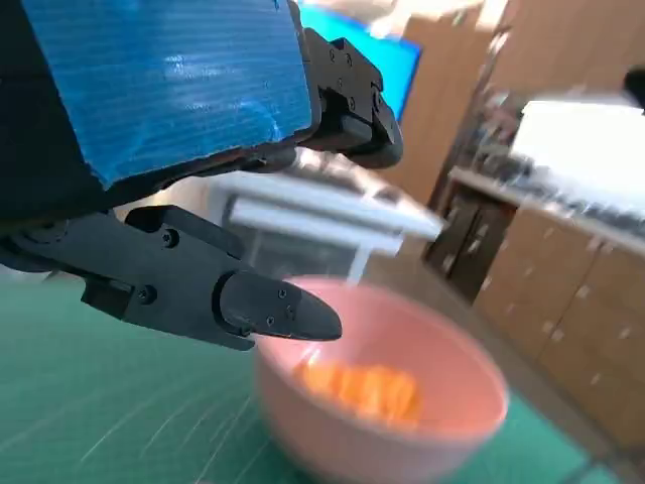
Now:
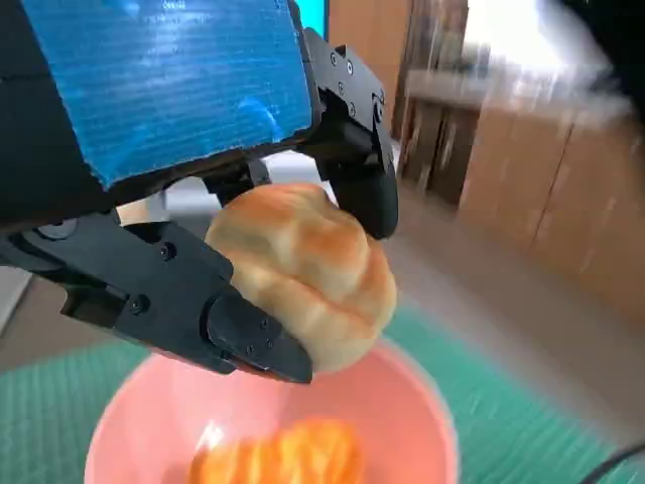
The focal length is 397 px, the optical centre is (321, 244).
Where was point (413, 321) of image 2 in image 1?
hidden
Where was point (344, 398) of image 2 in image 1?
[406, 364]
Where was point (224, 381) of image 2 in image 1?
hidden
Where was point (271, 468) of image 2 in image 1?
[358, 383]
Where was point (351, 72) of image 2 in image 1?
moved
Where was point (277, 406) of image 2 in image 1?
[351, 359]
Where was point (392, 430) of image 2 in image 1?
[446, 389]
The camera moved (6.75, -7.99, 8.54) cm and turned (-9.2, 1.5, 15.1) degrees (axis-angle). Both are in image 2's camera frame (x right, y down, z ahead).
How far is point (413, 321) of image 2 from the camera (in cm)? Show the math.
In image 1: hidden, so can't triangulate
Depth by eye ≈ 45.9 cm
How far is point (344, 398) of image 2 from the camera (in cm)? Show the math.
In image 1: (406, 364)
Lens distortion: small
Without the rotation = (406, 364) rotated by (9.2, -1.5, -15.1) degrees = (412, 274)
Disparity in y = 274 - 398 = -124 px
Pixels from centre = 274 - 244 = 30 px
Depth = (focal length · move down - pixels from centre · move ahead) / disparity = (397 · (-7.99) - 30 · 8.54) / (-124) = (-3172.03 - 256.2) / (-124) = -3428.23 / (-124) = 27.6 cm
